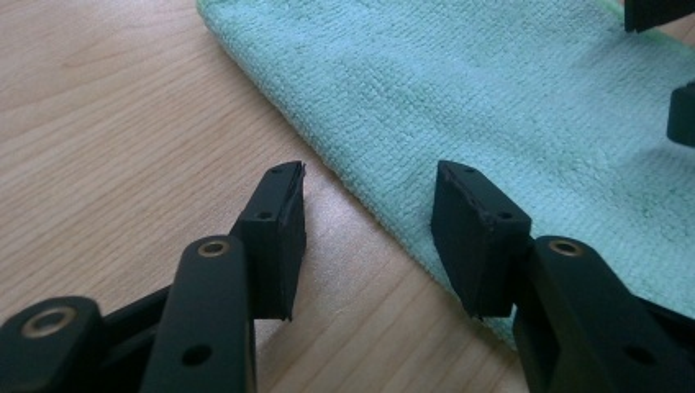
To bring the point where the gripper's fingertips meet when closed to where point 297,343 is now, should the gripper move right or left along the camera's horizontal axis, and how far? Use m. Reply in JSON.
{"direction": "left", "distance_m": 0.019}

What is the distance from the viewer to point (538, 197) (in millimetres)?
100

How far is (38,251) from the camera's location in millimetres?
106

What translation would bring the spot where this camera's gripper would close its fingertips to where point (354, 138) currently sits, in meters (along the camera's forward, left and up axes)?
(-0.006, 0.003, 0.012)

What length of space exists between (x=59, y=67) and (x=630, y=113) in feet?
0.650

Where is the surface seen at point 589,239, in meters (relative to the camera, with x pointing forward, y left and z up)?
(0.096, -0.066, -0.012)

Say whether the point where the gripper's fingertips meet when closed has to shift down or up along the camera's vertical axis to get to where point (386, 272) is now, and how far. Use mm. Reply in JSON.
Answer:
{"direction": "down", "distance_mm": 27}

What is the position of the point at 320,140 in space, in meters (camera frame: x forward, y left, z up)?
(0.103, 0.008, 0.016)

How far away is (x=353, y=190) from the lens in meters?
0.106

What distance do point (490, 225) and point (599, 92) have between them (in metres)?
0.081

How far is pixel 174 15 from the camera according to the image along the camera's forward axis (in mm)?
142

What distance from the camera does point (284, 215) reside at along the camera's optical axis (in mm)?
77

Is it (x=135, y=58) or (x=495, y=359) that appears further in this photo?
(x=135, y=58)

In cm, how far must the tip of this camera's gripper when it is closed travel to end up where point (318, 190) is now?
1.6

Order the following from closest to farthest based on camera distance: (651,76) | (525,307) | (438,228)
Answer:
(525,307) → (438,228) → (651,76)

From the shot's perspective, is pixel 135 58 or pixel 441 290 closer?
pixel 441 290

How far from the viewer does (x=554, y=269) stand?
63 mm

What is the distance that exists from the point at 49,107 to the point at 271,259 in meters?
0.112

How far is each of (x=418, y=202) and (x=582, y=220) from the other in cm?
4.6

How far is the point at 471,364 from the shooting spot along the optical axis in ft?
0.321

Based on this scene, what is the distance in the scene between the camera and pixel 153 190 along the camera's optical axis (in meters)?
0.114

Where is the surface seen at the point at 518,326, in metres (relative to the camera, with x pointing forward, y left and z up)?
(0.072, -0.035, -0.026)

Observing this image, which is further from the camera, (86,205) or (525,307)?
(86,205)

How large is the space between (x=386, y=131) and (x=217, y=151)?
0.190ft

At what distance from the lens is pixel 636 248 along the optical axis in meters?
0.096

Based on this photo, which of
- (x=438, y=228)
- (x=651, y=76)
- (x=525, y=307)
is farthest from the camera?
(x=651, y=76)

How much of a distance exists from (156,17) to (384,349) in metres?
0.150
